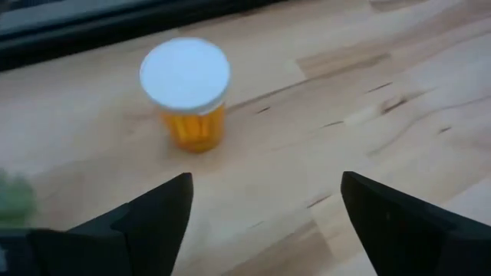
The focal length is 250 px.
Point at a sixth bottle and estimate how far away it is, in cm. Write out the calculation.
Position in the image: (186, 91)
Opposite edges: (162, 110), (230, 71)
Size in the image = sqrt((230 - 162)^2 + (110 - 71)^2) = 78 px
True size: about 3.9 cm
Depth = focal length * true size / size in the image = 250 * 3.9 / 78 = 12.5 cm
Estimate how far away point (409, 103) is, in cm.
21.4
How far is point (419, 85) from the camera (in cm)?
22.3
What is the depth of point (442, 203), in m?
0.18
